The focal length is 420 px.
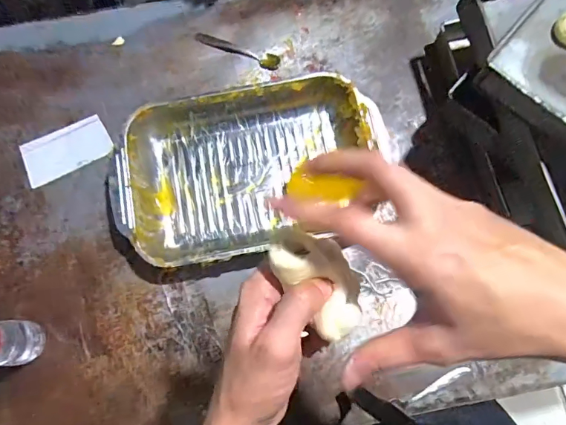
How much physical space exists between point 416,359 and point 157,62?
78.5 cm

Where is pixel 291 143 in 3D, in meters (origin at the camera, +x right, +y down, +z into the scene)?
(0.015, -0.124, 0.754)

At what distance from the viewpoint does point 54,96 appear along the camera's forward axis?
82.9 centimetres

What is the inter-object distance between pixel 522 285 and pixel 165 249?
577 mm

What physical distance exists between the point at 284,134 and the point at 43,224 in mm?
451

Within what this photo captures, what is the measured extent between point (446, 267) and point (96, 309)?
62.4cm

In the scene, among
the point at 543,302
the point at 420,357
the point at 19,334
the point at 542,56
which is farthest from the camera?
the point at 19,334

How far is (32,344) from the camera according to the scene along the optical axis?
2.170 feet

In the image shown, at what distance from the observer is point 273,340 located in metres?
0.25

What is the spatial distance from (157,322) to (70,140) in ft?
1.21

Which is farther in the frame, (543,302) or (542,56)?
(542,56)

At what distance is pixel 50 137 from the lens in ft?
2.53

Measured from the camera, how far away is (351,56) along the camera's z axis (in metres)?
0.79

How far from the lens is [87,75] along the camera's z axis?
2.785 feet

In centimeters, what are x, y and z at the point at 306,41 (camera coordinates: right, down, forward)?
(4.5, -33.0, 80.7)

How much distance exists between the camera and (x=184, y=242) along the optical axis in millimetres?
717

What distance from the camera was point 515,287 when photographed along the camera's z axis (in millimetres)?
220

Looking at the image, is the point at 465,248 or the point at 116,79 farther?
the point at 116,79

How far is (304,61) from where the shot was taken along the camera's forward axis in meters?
0.80

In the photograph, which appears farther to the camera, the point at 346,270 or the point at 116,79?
the point at 116,79

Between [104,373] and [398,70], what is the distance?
2.412 feet

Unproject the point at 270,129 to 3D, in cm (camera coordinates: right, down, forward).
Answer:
(-2.2, -15.1, 76.3)

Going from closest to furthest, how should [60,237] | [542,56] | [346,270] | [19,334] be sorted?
[346,270], [542,56], [19,334], [60,237]
